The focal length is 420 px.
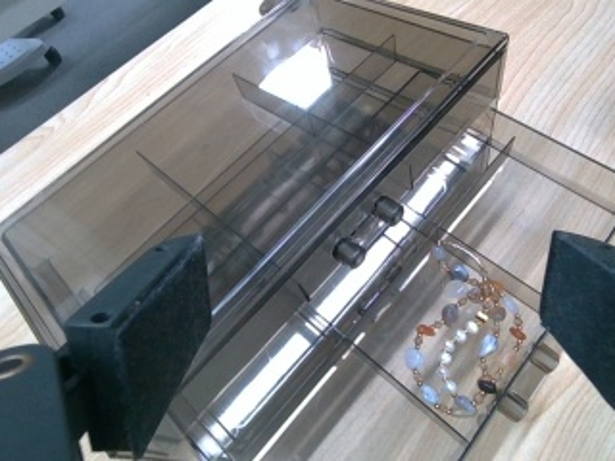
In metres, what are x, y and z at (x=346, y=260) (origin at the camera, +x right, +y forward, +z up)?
(0.016, 0.166, -0.012)

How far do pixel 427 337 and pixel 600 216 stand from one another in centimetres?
14.3

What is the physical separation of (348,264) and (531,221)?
0.149m

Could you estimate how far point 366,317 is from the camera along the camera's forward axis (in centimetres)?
23.3

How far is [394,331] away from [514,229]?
98mm

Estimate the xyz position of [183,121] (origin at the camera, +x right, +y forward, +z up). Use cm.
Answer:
(-6.8, 23.6, 6.0)

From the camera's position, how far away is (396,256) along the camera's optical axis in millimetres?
226

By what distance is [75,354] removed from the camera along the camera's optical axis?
0.210 ft

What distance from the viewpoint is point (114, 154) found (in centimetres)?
22.0

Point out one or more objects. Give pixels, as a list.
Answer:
- bead bracelet (466, 339)

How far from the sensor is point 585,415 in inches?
7.57

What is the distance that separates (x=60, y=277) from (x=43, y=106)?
61.47 inches

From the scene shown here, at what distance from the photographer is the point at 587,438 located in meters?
0.187

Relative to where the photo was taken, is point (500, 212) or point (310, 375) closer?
point (310, 375)

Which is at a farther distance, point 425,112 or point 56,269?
point 56,269

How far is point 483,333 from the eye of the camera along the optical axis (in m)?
0.187

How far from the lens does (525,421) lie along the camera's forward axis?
0.197 metres

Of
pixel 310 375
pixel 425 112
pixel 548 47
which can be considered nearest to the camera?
pixel 425 112
